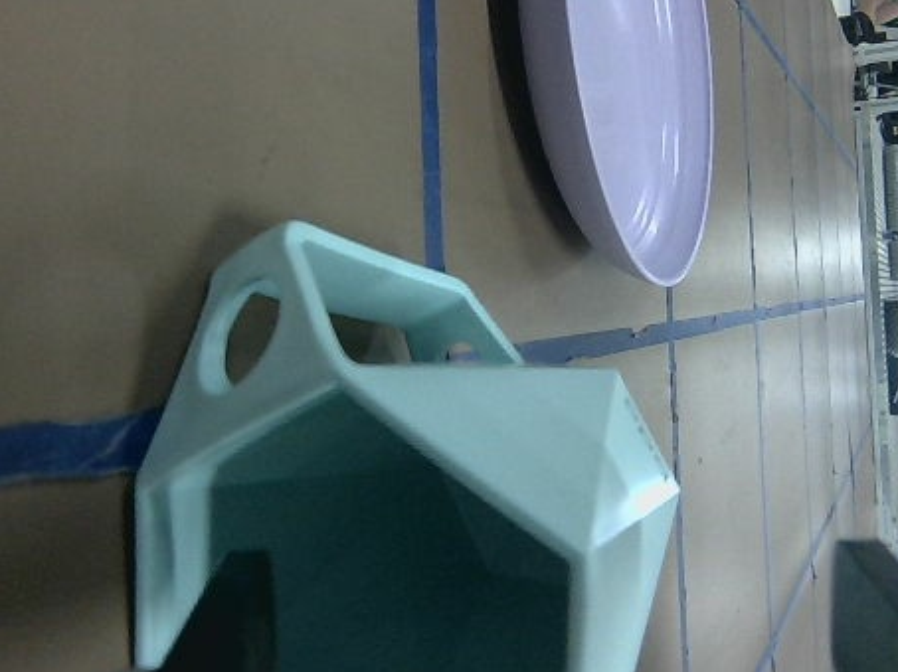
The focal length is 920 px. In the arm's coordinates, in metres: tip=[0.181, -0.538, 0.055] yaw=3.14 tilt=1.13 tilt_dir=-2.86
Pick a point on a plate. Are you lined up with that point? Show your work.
Plate: at (614, 20)
Going straight down, the gripper lands at: (547, 565)
Offset right in the picture ~ 0.215 m
Offset up in the picture ~ 0.181 m
Picture right, in the arm's axes = (cos(yaw), sin(yaw)) = (cos(3.14), sin(3.14)) = (-1.000, 0.002)
Picture up, in the arm's axes = (-sin(yaw), cos(yaw)) = (-0.002, -1.000)
Move = offset right * picture right + offset up * picture up = 0.215 * (-1.000, 0.002) + 0.181 * (-0.002, -1.000) = (-0.215, -0.181) m
New position = tip + move = (0.181, -0.538) + (-0.215, -0.181) = (-0.034, -0.719) m
Length of the move = sqrt((-0.215)**2 + (-0.181)**2) = 0.281 m
Lined up (within 0.02 m)? 0.281 >= 0.02, so no
